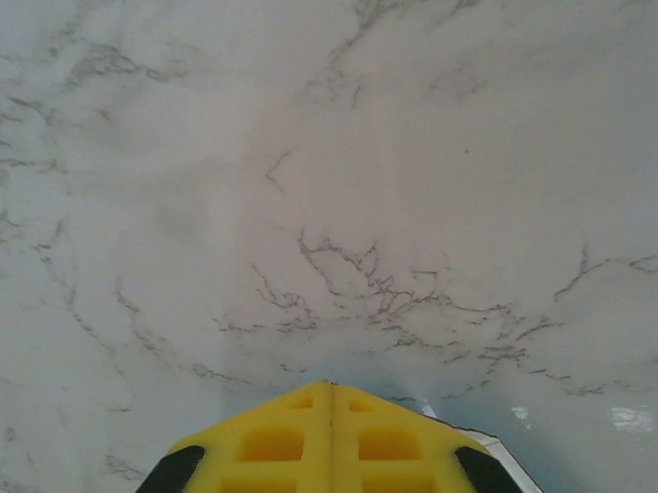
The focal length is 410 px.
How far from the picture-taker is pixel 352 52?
13.1cm

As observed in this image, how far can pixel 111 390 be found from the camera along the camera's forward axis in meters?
0.210

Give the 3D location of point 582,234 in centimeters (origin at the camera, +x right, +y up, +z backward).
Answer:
(7.6, 0.5, -12.0)

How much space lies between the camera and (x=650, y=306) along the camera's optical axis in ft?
0.387

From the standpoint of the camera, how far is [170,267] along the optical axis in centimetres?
17.8

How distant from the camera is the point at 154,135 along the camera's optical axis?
165 millimetres

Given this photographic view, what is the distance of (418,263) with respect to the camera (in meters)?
0.139

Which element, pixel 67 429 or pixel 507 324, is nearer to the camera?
pixel 507 324

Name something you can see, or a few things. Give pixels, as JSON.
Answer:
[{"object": "card", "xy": [499, 450]}]

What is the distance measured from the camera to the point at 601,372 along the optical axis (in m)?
0.126

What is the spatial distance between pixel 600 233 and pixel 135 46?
17.9 centimetres

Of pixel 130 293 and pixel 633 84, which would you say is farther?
pixel 130 293

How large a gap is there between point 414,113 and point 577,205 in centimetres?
5.6

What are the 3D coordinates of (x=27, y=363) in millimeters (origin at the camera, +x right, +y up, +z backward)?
(-173, -65, -230)

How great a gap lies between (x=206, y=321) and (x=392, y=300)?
3.31 inches

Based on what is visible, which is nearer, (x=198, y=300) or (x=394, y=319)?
(x=394, y=319)

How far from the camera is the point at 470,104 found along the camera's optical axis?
123 millimetres

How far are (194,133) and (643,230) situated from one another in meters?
0.154
